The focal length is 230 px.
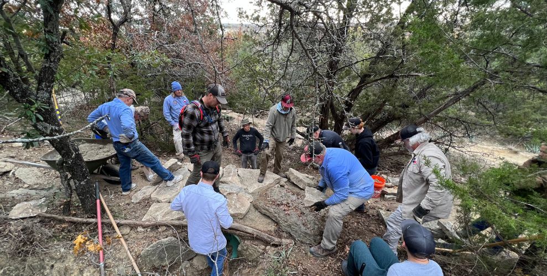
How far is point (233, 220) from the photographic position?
11.7 feet

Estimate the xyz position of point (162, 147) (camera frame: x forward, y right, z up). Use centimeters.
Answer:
(674, -330, -30)

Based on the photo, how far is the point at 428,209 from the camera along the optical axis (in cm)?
272

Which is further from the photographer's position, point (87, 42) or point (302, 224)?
point (87, 42)

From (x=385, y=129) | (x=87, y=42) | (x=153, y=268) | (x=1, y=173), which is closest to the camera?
(x=153, y=268)

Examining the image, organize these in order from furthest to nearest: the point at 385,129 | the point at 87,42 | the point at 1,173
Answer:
the point at 385,129, the point at 87,42, the point at 1,173

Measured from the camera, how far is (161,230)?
337 centimetres

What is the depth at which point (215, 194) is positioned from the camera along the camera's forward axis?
99.3 inches

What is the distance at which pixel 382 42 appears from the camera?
4633mm

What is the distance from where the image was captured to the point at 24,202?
11.2ft

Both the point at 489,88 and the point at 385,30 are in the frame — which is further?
the point at 385,30

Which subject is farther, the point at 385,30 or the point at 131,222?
the point at 385,30

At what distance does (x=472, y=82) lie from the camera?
9.98 feet

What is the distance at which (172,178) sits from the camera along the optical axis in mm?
4422

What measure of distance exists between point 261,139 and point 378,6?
3.99 metres

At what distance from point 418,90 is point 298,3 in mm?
4986

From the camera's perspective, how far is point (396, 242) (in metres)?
3.10

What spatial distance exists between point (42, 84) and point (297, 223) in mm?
3674

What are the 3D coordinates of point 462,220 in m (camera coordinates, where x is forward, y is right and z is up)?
(2.29, 1.90, -0.83)

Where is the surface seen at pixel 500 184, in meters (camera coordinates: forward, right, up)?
(1.89, 1.89, -0.39)

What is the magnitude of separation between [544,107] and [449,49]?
106 cm

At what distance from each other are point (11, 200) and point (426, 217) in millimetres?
6110

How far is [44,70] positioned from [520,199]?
4834mm
